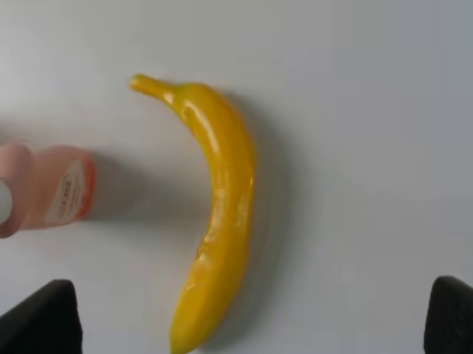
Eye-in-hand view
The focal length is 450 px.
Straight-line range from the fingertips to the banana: 0.196 meters.
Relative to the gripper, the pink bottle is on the left.
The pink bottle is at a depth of 0.263 meters.
